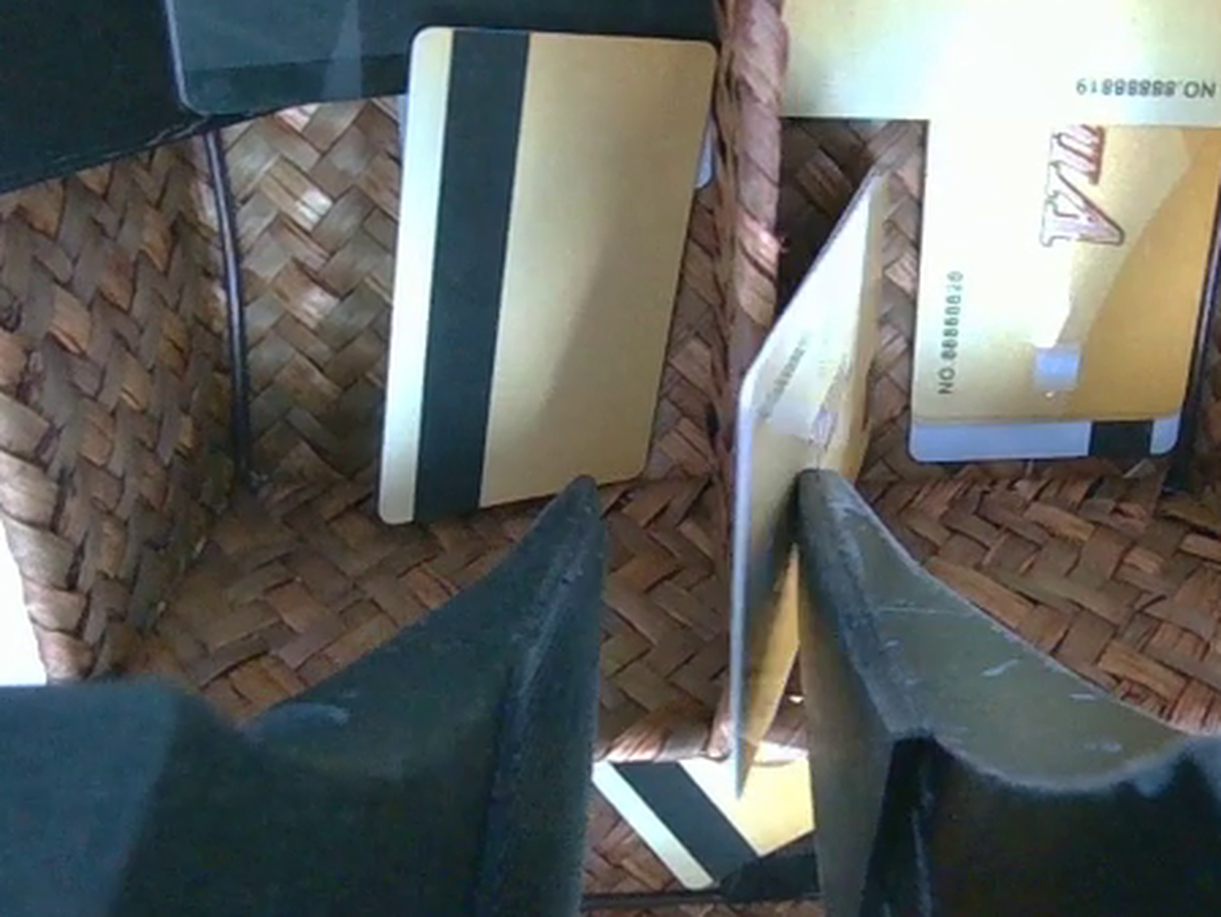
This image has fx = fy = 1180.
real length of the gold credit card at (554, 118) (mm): 83
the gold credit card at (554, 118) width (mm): 49
